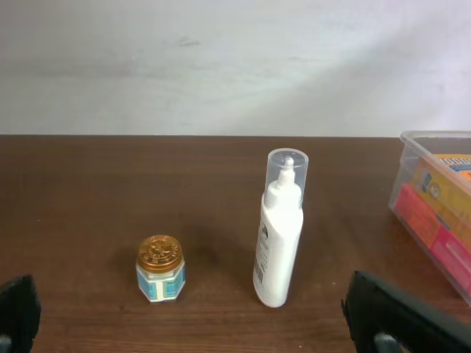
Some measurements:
Is a leftward sweep from the image centre the one that risks meeting the gold lid?
yes
Where, right or left, would the gold lid be in a top-bottom flipped copy of the picture?
left
